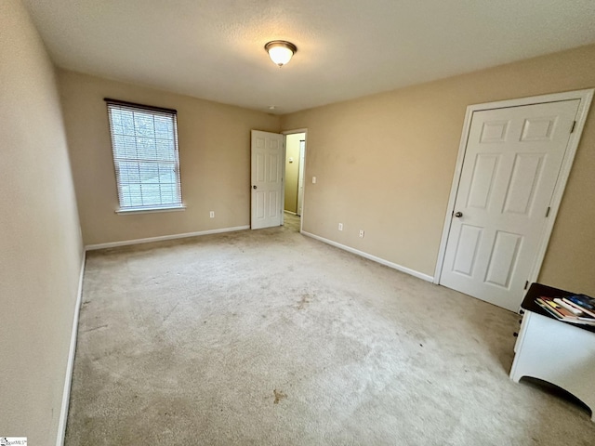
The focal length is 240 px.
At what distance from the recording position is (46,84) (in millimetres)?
2188

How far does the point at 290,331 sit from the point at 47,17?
3199 mm

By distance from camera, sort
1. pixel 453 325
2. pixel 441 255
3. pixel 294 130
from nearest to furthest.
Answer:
1. pixel 453 325
2. pixel 441 255
3. pixel 294 130

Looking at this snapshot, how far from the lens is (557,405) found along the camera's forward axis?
4.90ft

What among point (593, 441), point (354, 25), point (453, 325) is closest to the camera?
point (593, 441)

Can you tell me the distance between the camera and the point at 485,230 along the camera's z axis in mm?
2609

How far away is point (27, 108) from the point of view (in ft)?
4.89

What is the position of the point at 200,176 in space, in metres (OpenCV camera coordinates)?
(-1.77, -0.86, 4.36)

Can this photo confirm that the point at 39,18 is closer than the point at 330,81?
Yes

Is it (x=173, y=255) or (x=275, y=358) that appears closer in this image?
(x=275, y=358)

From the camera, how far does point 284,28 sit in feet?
6.37

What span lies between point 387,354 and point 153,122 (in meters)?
4.37

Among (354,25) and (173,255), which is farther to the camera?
(173,255)

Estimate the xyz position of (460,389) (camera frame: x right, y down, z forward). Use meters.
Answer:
(1.08, 1.10, 1.58)

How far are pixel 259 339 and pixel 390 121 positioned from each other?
3.14 metres

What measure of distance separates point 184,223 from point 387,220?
350 cm

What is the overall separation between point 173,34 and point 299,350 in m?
2.86

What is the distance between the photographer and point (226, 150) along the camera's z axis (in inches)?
180

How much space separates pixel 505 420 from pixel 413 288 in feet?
5.17

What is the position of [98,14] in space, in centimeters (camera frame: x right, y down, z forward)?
(-153, -161, 184)

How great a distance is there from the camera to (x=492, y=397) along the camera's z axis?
1.53 meters

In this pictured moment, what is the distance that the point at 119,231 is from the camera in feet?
12.3

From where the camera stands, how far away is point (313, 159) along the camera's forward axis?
4535mm
